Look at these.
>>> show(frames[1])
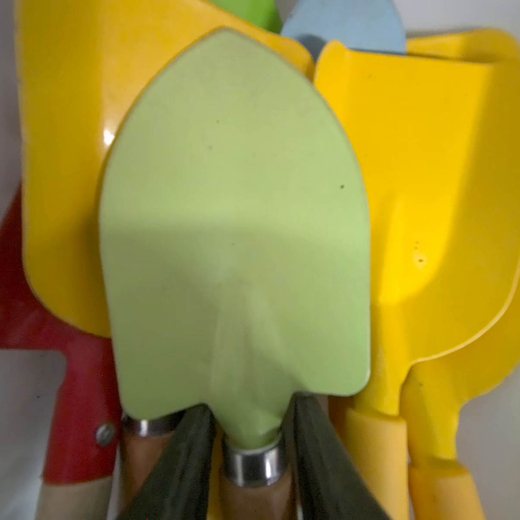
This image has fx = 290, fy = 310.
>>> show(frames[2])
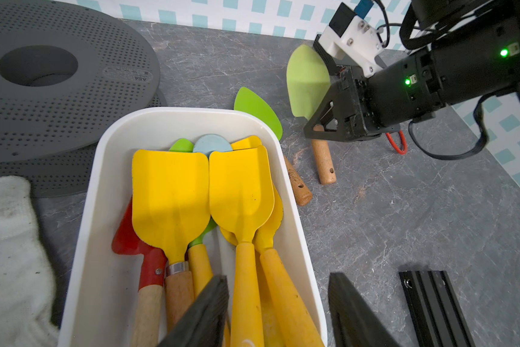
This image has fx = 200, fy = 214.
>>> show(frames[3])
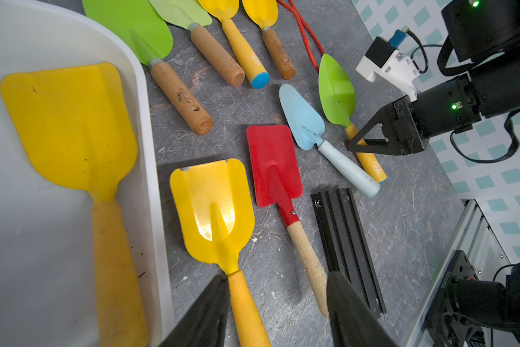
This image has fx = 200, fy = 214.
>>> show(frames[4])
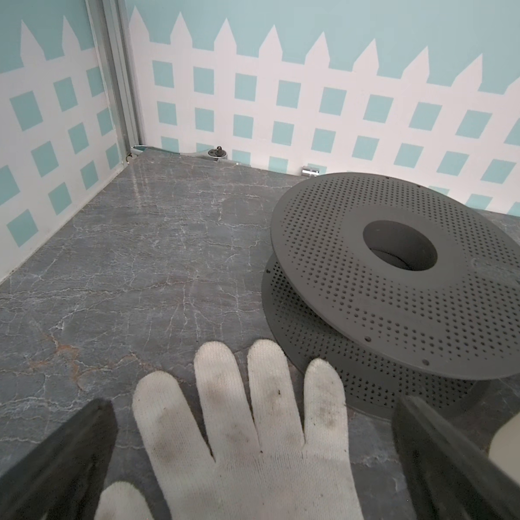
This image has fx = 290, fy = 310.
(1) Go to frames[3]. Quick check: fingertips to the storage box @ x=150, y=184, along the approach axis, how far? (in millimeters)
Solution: 50
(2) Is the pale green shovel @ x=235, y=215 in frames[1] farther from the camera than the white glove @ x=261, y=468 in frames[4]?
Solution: no
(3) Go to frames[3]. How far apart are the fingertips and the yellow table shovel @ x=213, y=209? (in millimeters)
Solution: 115
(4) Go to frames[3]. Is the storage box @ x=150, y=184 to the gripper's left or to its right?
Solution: left
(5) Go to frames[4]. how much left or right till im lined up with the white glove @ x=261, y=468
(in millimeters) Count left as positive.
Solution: -7
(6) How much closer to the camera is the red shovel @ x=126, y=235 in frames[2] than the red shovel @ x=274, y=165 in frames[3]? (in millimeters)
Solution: 79
